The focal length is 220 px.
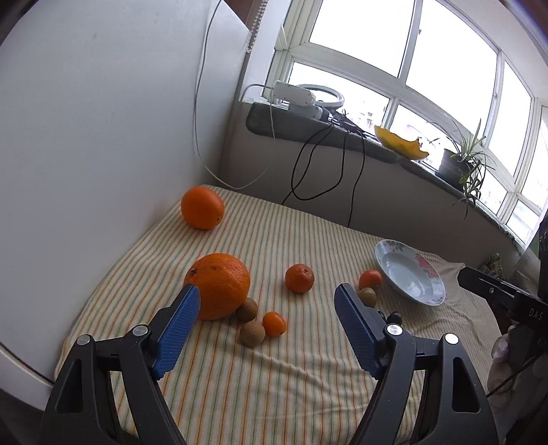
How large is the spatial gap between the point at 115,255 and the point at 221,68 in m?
0.389

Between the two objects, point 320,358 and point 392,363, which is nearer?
point 392,363

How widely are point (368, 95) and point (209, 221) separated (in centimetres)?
129.3

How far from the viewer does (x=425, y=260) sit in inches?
15.09

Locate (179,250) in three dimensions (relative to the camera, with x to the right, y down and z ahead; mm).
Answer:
(-132, 38, 278)

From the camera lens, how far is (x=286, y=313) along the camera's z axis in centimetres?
24.0

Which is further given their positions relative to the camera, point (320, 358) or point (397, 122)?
point (397, 122)

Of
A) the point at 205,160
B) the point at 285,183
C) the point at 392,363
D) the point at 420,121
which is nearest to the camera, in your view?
the point at 392,363

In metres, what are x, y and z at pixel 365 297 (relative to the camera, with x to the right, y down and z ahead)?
(0.127, 0.103, 0.265)

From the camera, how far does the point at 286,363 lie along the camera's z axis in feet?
0.602

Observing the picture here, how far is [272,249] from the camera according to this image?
338 mm

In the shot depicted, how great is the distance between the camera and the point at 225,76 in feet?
1.256

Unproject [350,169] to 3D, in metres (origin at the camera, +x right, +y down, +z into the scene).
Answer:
(0.207, -0.143, 0.546)

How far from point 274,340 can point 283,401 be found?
0.071 metres

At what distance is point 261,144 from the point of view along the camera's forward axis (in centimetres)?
54.4

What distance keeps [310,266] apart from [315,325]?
0.361 ft

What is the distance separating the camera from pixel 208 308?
0.179 meters

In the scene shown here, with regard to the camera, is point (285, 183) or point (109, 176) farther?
point (285, 183)

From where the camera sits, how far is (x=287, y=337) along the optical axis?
0.212 m

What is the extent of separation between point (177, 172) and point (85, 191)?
0.208 m

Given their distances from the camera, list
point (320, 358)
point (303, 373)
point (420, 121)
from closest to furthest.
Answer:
1. point (303, 373)
2. point (320, 358)
3. point (420, 121)

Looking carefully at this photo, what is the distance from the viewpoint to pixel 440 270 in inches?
16.85

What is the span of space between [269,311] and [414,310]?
10.24 inches
